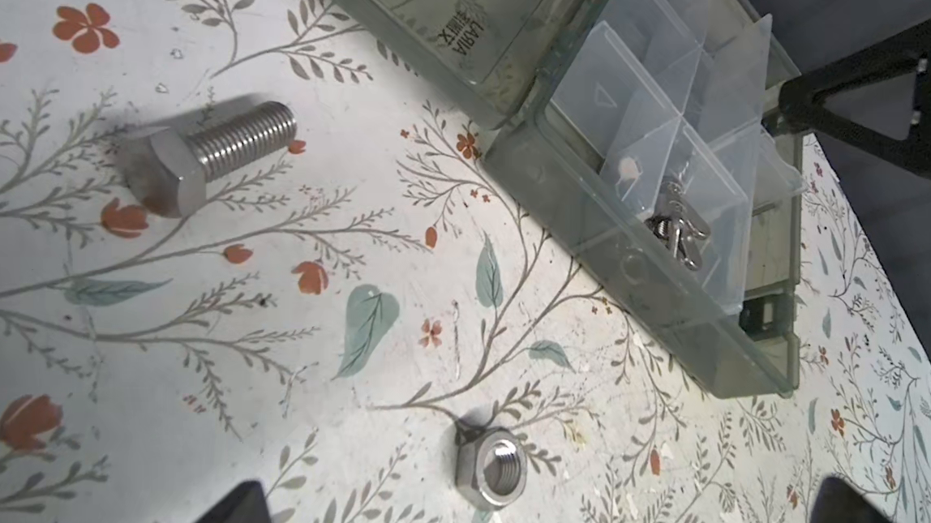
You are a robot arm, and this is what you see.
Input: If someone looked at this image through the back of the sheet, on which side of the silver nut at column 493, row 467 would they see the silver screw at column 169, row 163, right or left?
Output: Right
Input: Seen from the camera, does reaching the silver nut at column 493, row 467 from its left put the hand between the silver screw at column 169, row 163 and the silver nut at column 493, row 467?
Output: Yes
